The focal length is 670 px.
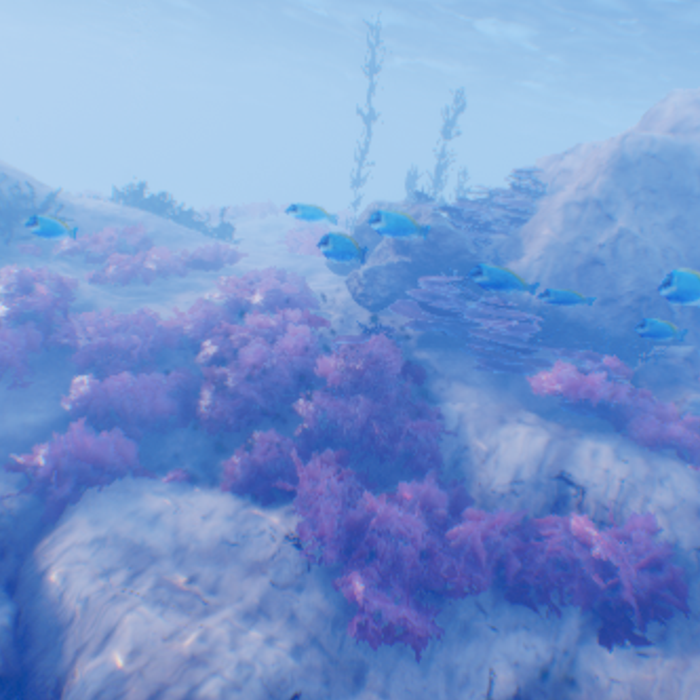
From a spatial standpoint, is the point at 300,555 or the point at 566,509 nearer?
the point at 300,555

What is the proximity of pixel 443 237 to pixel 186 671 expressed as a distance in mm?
9116

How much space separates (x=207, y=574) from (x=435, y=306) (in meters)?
5.87

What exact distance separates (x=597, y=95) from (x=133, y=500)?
4353cm

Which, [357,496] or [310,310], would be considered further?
[310,310]

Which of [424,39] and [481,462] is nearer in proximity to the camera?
[481,462]

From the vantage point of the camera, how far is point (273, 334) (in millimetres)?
11876

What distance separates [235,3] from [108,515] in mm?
34000

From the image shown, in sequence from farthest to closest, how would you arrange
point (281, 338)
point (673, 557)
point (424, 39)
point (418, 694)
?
point (424, 39)
point (281, 338)
point (673, 557)
point (418, 694)

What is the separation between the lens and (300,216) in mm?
9214

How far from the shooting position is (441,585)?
27.9ft

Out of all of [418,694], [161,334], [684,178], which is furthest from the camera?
[684,178]

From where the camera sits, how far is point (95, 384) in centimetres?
1040

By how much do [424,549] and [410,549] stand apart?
8.7 inches

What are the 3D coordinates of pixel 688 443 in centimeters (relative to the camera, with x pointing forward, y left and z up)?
(944, -473, -127)

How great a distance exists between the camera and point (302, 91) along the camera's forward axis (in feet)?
222

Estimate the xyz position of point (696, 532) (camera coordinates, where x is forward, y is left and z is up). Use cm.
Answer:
(827, -421, -217)

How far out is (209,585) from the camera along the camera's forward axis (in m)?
8.27

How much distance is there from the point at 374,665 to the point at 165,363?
6.36m

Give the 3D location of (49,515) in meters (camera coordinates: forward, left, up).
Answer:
(8.93, 3.86, -2.09)

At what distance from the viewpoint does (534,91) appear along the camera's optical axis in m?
45.8

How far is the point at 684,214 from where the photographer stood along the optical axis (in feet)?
43.8

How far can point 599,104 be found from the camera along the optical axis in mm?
46198
